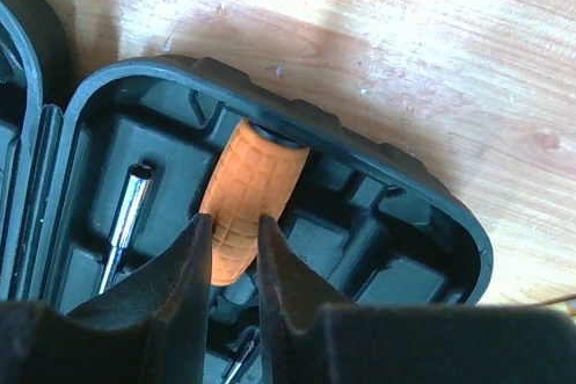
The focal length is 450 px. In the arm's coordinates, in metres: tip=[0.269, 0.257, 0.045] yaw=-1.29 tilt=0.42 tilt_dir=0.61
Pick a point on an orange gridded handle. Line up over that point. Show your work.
Orange gridded handle: pixel (254, 178)
Spot straight below the gripper: (235, 227)
Offset right in the picture ≈ 0.006 m
Offset up in the picture ≈ 0.019 m
Picture right, in the arm's axes = (cos(yaw), sin(yaw)) = (cos(-1.29), sin(-1.29)) = (0.277, -0.961)
Picture up, in the arm's axes = (-sin(yaw), cos(yaw)) = (0.961, 0.277)
Move = offset right * picture right + offset up * picture up = 0.006 * (0.277, -0.961) + 0.019 * (0.961, 0.277) = (0.020, -0.001) m
New position = tip + move = (0.269, 0.257) + (0.020, -0.001) = (0.289, 0.256) m
Distance to move = sqrt(0.020^2 + (-0.001)^2) = 0.02002 m
Lined up before the move (within 0.02 m)? 0.02002 >= 0.02, so no
